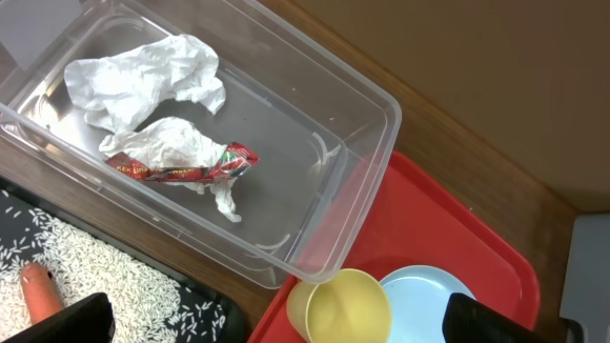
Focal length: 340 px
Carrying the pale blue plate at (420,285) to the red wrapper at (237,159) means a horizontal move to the left in the frame.
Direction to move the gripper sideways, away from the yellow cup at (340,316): left.
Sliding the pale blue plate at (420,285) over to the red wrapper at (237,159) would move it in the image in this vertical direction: up.
